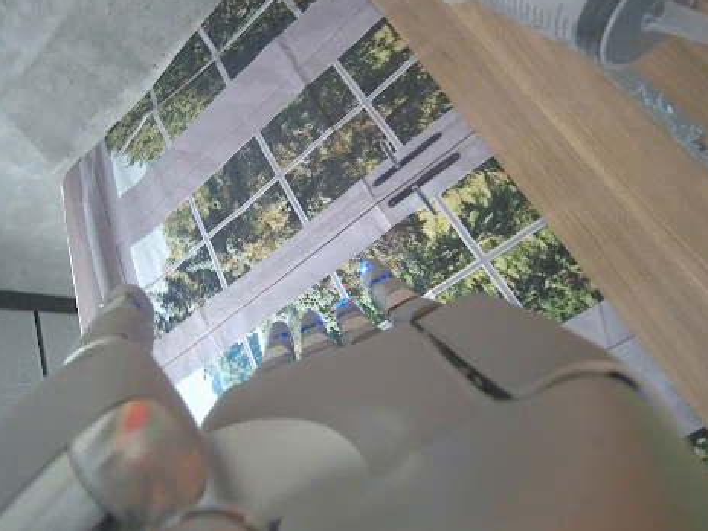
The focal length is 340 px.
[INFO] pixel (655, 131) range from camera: 27.1 cm
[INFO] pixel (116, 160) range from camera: 82.3 cm
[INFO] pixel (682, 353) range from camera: 39.1 cm
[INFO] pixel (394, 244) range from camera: 56.0 cm
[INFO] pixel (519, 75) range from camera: 37.6 cm
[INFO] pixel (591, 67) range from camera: 29.0 cm
